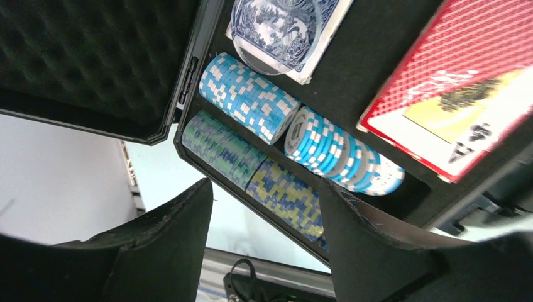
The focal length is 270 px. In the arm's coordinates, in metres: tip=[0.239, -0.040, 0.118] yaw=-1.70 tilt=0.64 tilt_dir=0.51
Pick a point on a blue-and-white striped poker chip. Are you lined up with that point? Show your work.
Blue-and-white striped poker chip: pixel (237, 90)
Spot straight below the gripper: (291, 156)
Error right in the picture ≈ -0.041 m
Error up in the picture ≈ 0.041 m
Picture right, in the arm's axes = (cos(yaw), sin(yaw)) = (cos(-1.70), sin(-1.70)) = (-0.129, -0.992)
Picture up, in the arm's axes = (-sin(yaw), cos(yaw)) = (0.992, -0.129)
Move = error right * picture right + error up * picture up = -0.041 * (-0.129, -0.992) + 0.041 * (0.992, -0.129) = (0.046, 0.035) m
Target = tip + move = (0.239, -0.040) + (0.046, 0.035) = (0.285, -0.005) m
Length of the move = sqrt(0.046^2 + 0.035^2) = 0.058 m
Lined up (within 0.02 m)? 0.058 >= 0.02, so no
